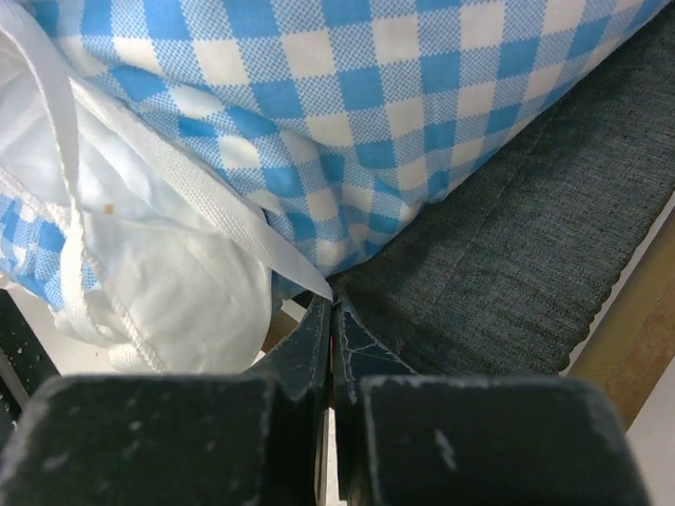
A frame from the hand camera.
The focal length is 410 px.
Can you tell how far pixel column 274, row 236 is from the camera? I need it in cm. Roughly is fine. 12
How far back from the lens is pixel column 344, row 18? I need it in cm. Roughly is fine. 9
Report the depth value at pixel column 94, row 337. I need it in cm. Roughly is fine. 12
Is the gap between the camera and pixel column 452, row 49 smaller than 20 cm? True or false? True
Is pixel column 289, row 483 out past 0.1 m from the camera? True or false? False
